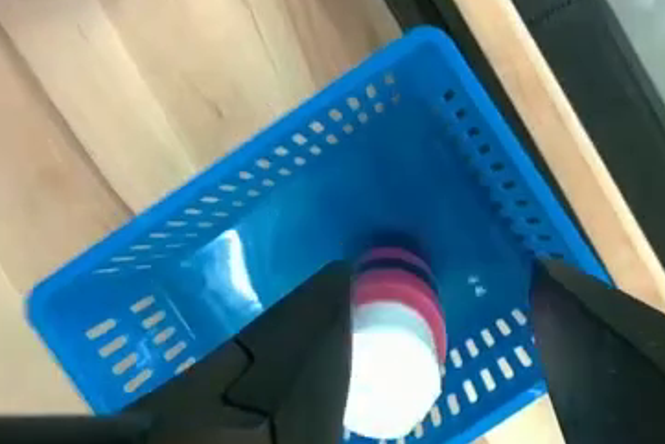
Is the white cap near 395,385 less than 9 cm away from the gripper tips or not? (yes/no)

yes

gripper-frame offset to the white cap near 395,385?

left: 1.1 cm, down: 3.4 cm and forward: 1.6 cm

